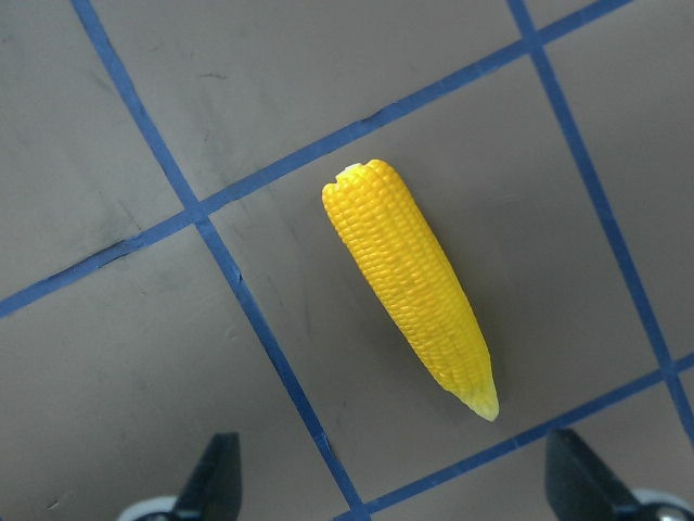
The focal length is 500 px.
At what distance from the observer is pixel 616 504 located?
0.109 metres

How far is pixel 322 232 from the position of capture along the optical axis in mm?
339

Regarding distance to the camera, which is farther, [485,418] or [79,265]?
[485,418]

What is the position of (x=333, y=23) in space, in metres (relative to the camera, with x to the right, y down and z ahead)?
(-0.012, -0.150, 0.319)

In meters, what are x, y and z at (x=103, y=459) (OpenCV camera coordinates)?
(-0.178, 0.144, 0.359)

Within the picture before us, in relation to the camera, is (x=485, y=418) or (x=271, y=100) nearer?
(x=271, y=100)

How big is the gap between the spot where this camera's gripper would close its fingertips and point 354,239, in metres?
0.152

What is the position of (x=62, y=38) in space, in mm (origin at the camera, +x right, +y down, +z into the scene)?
(-184, -141, 318)

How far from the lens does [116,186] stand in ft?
1.087

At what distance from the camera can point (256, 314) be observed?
0.346 metres

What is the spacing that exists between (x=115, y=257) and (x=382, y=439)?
224mm

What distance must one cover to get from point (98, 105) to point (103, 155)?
3.2cm

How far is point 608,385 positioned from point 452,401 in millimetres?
112

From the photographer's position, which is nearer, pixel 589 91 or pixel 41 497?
pixel 589 91

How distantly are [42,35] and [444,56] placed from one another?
0.256 meters

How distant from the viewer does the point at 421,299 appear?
0.299 m

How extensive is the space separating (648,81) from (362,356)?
0.263m

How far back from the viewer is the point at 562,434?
0.137 metres

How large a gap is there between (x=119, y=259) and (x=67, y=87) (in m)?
0.115

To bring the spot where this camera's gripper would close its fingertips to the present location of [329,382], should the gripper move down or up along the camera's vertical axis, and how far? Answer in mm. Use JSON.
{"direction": "down", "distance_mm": 28}

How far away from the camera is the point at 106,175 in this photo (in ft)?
1.084

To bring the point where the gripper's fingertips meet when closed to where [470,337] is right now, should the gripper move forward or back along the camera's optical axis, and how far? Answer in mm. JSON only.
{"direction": "forward", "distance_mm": 152}

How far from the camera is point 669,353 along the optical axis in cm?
35.5

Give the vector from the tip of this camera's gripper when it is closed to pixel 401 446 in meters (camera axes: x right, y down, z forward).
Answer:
(0.024, 0.076, 0.201)

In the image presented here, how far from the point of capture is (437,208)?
0.337m
